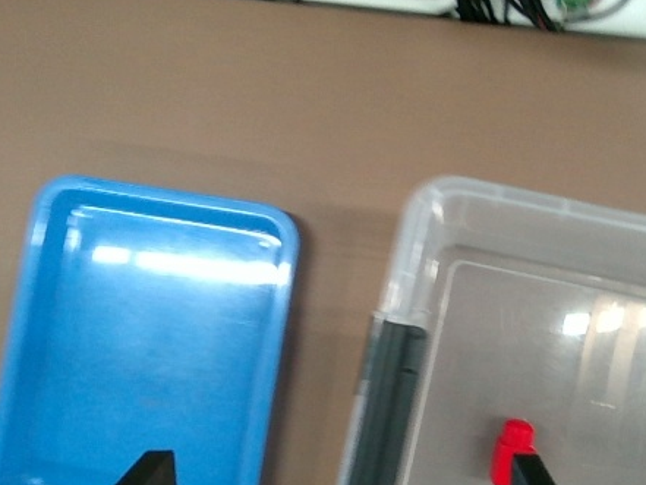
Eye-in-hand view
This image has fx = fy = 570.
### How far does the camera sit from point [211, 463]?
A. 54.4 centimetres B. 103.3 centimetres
A

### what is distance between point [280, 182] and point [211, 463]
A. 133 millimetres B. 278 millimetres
B

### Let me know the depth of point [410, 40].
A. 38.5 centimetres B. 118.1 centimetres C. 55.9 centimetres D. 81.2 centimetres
C

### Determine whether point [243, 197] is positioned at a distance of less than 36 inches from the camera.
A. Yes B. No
A

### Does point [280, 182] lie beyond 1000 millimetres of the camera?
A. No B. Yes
A

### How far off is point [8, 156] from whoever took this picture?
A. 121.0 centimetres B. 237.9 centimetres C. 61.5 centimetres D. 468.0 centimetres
C

